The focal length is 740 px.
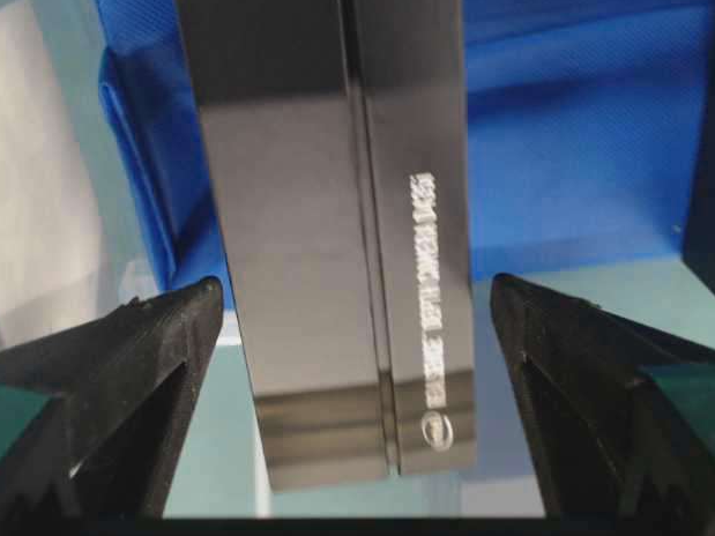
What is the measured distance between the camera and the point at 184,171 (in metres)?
0.231

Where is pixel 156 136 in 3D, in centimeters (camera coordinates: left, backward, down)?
(6.1, -22.1, -4.0)

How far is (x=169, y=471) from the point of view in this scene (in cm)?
13.7

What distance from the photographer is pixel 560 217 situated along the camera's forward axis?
25.9 cm

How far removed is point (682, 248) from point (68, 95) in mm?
214

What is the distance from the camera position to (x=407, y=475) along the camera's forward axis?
0.625 feet

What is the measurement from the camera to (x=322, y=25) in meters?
0.136

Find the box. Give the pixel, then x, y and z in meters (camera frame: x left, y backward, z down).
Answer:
[334, 225], at (0.005, -0.156, -0.009)

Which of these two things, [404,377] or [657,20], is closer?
[404,377]

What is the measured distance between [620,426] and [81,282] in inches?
5.15

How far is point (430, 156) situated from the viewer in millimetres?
151

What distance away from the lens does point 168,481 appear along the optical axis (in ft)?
0.448

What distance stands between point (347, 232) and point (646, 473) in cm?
8.3

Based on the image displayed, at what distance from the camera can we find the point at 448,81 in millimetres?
144

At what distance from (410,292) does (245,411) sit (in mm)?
174

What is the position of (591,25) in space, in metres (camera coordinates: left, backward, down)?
(-0.072, -0.226, -0.074)

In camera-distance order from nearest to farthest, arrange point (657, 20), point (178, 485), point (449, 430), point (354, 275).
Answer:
point (354, 275)
point (449, 430)
point (657, 20)
point (178, 485)

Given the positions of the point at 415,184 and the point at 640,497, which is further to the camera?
the point at 415,184
